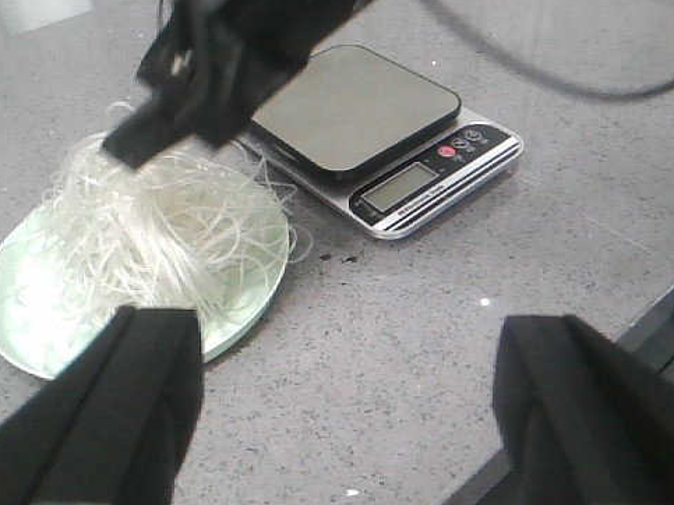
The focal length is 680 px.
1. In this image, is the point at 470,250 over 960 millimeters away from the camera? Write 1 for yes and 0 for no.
0
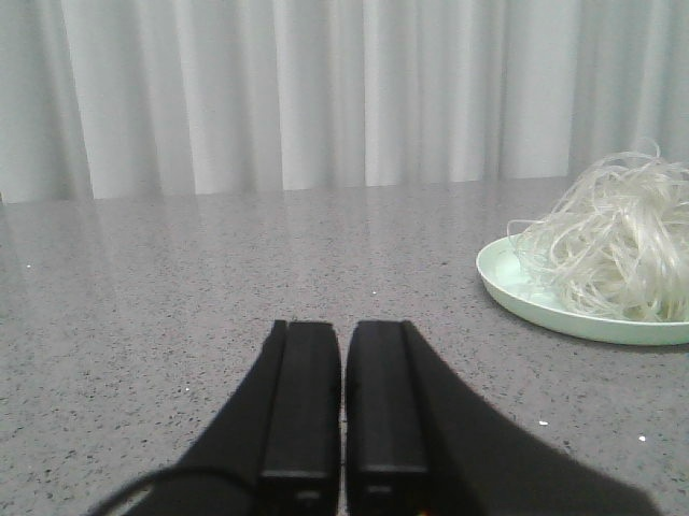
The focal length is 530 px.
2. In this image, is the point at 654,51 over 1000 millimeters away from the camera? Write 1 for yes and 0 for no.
0
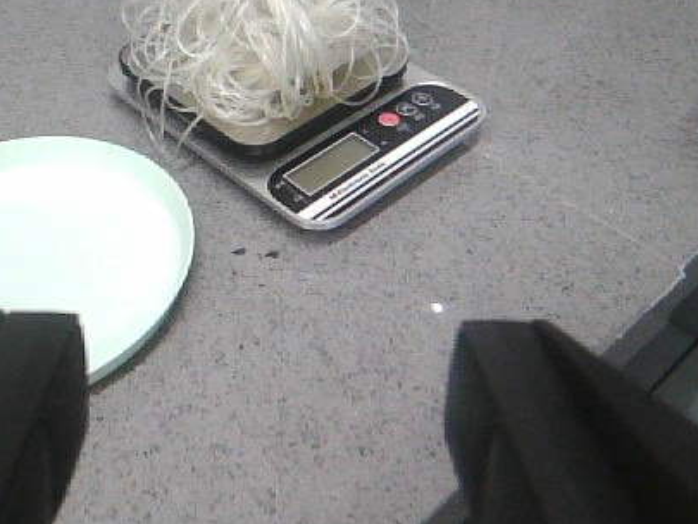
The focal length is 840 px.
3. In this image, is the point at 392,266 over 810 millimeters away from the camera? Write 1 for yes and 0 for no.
0
